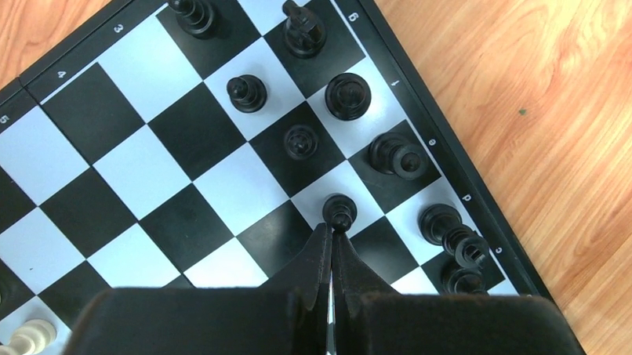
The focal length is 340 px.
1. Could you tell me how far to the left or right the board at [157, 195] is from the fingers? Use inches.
Probably 3.1 in to the left.
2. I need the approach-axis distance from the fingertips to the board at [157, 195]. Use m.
That'd be 0.014 m.
